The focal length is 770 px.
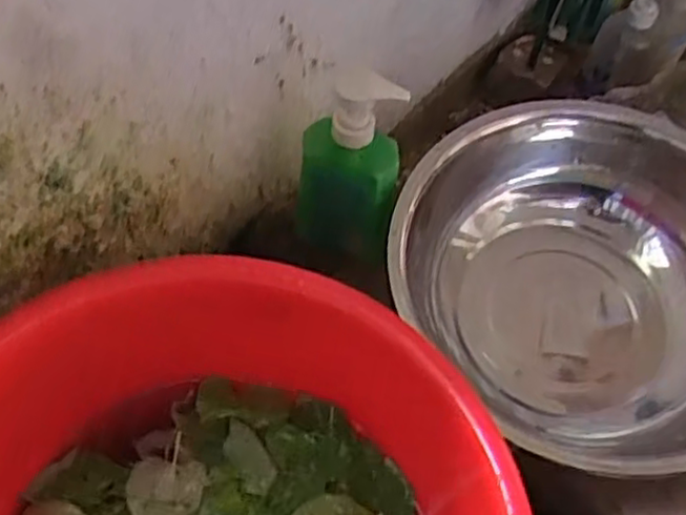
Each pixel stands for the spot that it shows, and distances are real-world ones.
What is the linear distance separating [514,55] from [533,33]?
55 millimetres

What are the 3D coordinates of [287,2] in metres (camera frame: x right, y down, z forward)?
(-0.044, -0.200, 0.601)

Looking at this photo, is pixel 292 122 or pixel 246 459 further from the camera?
pixel 292 122

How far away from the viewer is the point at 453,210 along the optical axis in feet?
2.374

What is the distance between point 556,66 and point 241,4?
62.5 centimetres

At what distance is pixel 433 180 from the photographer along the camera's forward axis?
699 millimetres

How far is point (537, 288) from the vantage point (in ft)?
2.500

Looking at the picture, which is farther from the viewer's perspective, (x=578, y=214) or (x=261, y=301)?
(x=578, y=214)

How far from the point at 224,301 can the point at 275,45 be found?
0.230 metres

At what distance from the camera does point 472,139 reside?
714 millimetres

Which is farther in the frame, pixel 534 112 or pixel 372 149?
pixel 534 112

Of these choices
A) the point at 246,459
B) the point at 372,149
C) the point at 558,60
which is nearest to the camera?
the point at 246,459

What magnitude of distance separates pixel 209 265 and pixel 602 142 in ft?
1.350

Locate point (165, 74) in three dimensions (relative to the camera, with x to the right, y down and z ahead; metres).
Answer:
(-0.121, -0.125, 0.518)

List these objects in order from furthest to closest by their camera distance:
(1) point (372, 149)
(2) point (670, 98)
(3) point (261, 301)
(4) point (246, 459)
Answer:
(2) point (670, 98) → (1) point (372, 149) → (4) point (246, 459) → (3) point (261, 301)

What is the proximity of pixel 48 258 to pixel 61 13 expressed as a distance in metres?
0.191

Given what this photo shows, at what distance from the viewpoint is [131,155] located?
1.799 feet

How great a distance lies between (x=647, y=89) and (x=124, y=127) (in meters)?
0.633

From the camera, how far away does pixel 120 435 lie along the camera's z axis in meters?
0.573

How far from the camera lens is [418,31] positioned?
2.772ft

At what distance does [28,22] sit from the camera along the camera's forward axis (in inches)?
15.67

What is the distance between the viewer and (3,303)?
0.524 meters

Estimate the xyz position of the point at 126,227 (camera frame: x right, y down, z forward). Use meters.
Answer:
(-0.171, -0.024, 0.598)
